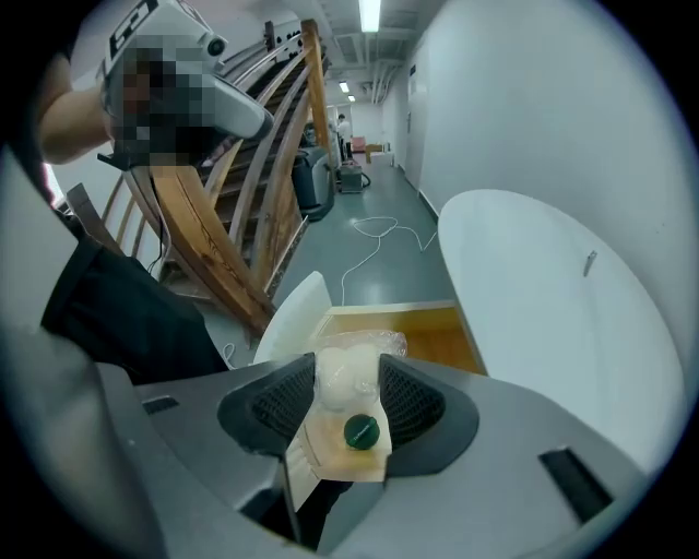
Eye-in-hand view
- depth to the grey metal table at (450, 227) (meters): not visible
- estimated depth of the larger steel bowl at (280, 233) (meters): not in view
- depth of the floor at (415, 219) (meters): 1.7
